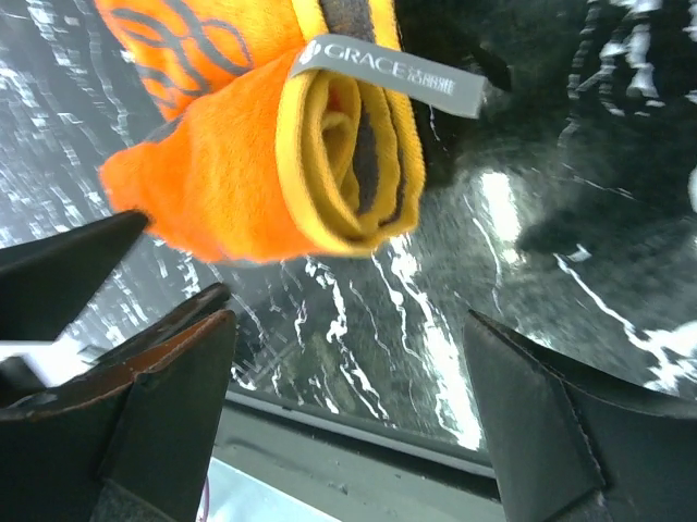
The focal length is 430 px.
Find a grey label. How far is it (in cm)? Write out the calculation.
Pixel: (451, 89)
Edges: (301, 52), (482, 94)
Span in pixels = sqrt((482 - 301)**2 + (94 - 52)**2) = 186 px
Physical span ~ 5.2 cm
Distance from the camera = focal length * physical span / span in pixels = 430 * 5.2 / 186 = 12.0 cm
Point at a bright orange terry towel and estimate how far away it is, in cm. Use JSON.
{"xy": [267, 168], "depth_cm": 14.0}
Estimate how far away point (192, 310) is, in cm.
16.6
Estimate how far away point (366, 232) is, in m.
0.145
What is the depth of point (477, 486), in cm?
25.9
